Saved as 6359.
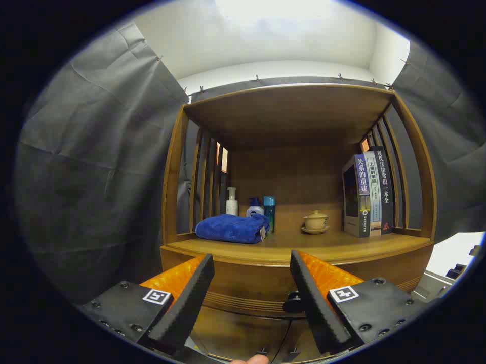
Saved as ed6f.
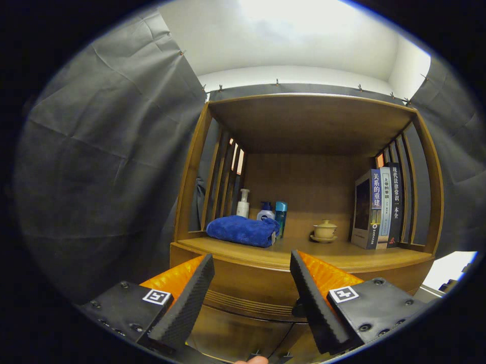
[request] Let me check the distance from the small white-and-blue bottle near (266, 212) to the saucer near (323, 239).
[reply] 0.233 metres.
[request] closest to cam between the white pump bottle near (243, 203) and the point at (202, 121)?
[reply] The point at (202, 121).
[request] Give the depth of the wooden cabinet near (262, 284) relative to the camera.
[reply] 0.222 metres.
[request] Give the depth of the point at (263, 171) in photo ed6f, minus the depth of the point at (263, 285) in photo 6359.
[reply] 0.493 metres.
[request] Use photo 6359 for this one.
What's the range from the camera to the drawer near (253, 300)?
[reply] 0.215 metres.
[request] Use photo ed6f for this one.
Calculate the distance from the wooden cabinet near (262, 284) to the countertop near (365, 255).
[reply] 0.241 metres.
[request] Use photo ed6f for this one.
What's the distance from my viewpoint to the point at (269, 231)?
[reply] 0.393 metres.
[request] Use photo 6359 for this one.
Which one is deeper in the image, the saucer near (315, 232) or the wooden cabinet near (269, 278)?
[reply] The saucer.
